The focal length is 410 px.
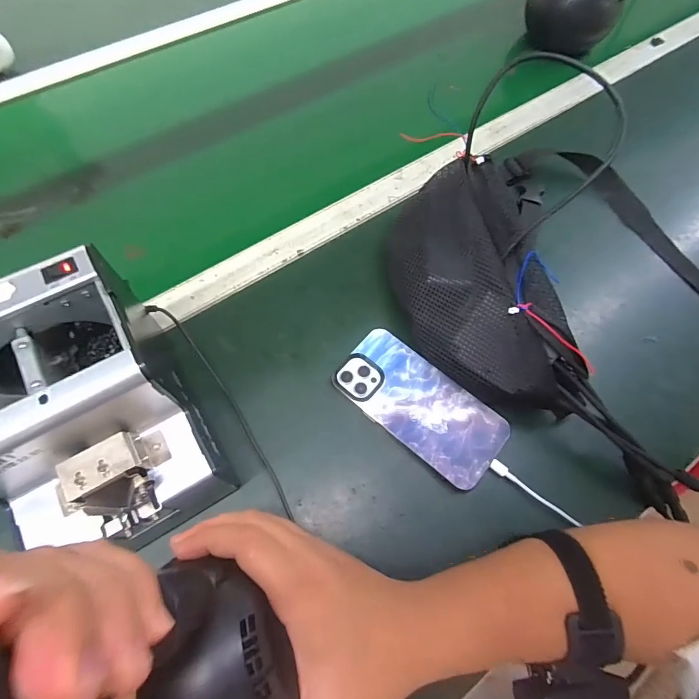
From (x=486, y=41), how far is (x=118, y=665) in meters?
0.820

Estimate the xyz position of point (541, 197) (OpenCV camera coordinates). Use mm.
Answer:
(230, -183, 490)

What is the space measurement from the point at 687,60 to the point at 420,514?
2.843 feet

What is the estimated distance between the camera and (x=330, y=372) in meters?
0.391

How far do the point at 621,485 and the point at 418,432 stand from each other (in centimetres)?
18.8

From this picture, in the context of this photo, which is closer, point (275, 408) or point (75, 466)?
point (75, 466)

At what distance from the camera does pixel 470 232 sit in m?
0.394

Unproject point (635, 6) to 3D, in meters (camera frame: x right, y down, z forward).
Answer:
(0.828, -0.991, 1.182)

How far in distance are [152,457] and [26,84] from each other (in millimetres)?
631

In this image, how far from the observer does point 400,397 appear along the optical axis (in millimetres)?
381

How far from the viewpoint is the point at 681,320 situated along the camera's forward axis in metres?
0.440

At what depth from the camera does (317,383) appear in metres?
0.387

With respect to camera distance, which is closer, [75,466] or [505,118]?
[75,466]

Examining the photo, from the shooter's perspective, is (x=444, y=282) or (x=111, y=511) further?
(x=444, y=282)

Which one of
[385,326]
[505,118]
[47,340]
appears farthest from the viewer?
[505,118]

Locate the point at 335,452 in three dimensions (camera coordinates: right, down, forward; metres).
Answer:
(-0.013, 0.092, 0.367)

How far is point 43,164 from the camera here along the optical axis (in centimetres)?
73.2

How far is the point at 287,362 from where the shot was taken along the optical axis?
0.394 metres

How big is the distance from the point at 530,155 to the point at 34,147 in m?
0.804

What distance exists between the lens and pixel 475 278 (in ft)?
1.220

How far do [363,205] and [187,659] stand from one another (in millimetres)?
447

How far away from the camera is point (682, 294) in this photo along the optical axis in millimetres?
451

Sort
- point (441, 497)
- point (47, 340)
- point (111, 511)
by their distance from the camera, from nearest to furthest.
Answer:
point (111, 511)
point (47, 340)
point (441, 497)
